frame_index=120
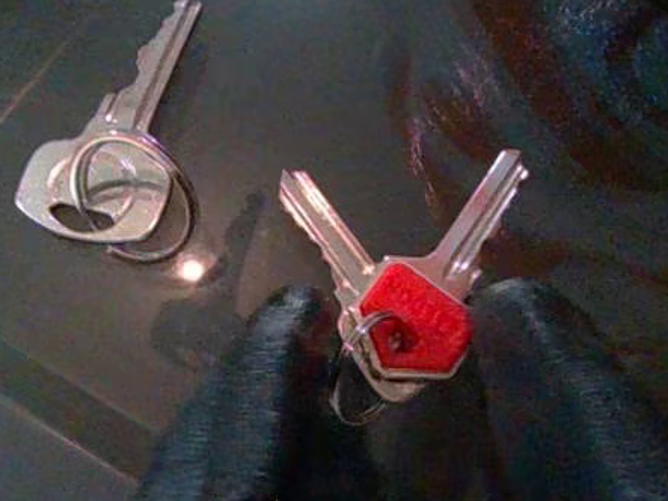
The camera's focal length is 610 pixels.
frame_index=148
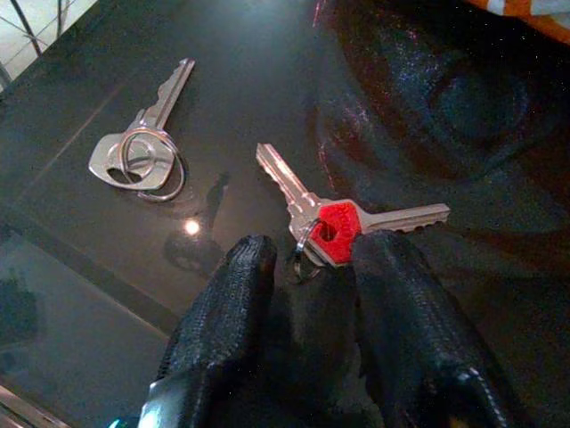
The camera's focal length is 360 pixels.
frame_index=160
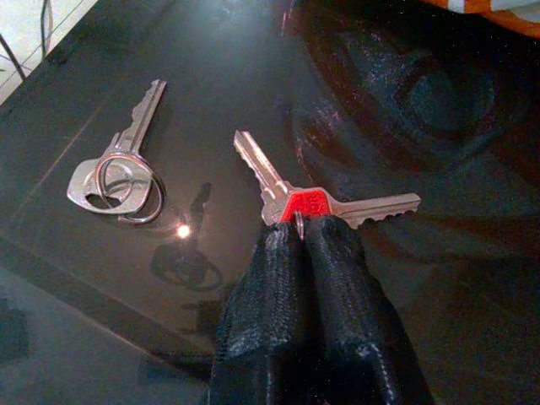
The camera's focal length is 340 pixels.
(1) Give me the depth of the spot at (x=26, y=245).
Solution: Somewhere near 13 centimeters.
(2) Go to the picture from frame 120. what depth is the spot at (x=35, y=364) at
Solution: The spot at (x=35, y=364) sits about 12 centimeters away.
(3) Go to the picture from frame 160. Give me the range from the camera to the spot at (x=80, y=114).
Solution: Roughly 16 centimeters from the viewpoint.
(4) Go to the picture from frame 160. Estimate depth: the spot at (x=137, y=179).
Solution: Approximately 12 centimeters.
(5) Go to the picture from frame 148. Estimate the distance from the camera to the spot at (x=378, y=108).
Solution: About 15 centimeters.
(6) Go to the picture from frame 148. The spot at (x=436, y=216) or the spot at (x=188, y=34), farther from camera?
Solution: Farther: the spot at (x=188, y=34)
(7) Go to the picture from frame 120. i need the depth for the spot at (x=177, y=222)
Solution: The depth is 12 centimeters.
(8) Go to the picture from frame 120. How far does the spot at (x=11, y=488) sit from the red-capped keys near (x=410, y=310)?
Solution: Somewhere around 8 centimeters.
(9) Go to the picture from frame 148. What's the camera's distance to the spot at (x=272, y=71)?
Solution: Its depth is about 15 centimeters.
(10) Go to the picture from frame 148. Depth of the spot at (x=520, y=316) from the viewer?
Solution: About 12 centimeters.
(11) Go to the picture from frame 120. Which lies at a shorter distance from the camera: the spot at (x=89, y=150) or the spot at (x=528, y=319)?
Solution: The spot at (x=528, y=319) is closest.
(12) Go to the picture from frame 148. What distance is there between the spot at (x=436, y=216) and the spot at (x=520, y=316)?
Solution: Just about 4 centimeters.
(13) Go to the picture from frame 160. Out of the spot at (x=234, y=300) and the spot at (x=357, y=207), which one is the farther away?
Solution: The spot at (x=357, y=207) is more distant.
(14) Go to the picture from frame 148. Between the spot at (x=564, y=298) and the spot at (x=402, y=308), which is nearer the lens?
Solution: The spot at (x=402, y=308).
